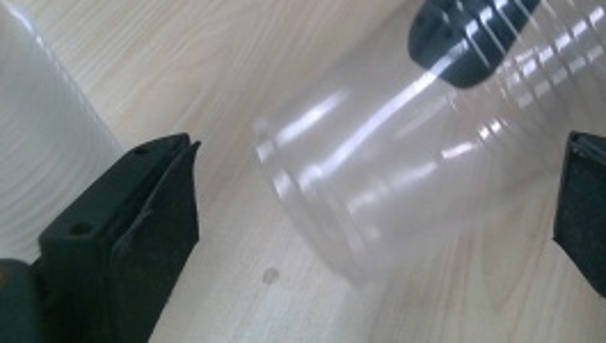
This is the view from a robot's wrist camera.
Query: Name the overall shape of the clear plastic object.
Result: Roughly cylindrical
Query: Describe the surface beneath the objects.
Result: It is a pale surface with a wood grain pattern.
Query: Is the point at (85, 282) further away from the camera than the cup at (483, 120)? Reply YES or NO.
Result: NO
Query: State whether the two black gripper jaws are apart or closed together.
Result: The two jaws are apart.
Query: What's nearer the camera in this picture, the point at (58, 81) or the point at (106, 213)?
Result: the point at (106, 213)
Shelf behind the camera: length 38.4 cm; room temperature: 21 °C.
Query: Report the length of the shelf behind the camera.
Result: The shelf behind the camera is 38.4 cm long.
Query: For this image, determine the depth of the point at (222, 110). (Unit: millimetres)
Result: 248 millimeters
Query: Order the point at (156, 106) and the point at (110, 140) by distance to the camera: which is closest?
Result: the point at (110, 140)
